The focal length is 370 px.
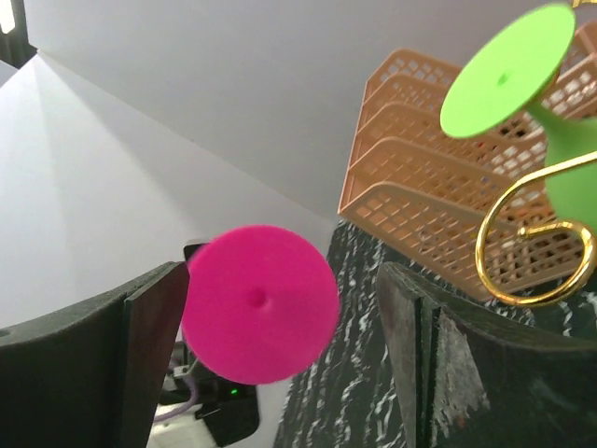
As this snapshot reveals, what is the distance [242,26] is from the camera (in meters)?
0.73

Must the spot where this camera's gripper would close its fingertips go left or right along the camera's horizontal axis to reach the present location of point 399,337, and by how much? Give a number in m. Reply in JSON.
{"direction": "right", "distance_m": 0.041}

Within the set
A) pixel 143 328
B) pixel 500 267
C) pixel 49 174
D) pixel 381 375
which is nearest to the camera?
pixel 143 328

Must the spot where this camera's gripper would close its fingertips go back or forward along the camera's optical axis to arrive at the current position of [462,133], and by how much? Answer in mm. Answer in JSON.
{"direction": "forward", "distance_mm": 40}

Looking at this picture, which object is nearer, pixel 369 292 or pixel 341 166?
pixel 369 292

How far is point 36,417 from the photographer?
0.210 ft

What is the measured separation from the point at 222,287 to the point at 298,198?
0.98 metres

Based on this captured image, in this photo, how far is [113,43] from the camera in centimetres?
85.7

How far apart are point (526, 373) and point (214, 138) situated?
3.424ft

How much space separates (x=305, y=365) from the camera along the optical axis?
0.17 m

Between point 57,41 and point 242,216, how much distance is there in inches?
24.86

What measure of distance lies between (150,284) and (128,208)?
0.88 metres

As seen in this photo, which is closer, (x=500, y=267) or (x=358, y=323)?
(x=500, y=267)

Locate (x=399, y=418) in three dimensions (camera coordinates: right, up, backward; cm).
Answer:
(15.7, -29.9, -57.0)

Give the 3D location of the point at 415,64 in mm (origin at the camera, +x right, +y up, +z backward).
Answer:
(196, 274, -614)

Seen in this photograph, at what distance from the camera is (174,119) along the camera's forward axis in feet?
3.32

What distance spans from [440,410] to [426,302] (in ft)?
0.09

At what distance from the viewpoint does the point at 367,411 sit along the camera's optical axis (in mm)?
638

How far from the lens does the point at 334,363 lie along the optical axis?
79.9cm

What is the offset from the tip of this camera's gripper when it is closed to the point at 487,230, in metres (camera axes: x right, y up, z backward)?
(0.091, 0.016, -0.011)

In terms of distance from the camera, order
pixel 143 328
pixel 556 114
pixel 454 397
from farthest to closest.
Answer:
pixel 556 114 → pixel 143 328 → pixel 454 397

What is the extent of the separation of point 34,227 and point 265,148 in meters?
0.57

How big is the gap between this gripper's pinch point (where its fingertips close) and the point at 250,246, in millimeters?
29

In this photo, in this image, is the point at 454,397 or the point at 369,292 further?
the point at 369,292

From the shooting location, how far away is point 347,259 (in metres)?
0.99

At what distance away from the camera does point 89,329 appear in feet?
0.26

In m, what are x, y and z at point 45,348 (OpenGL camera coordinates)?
(-0.046, -0.022, -0.065)
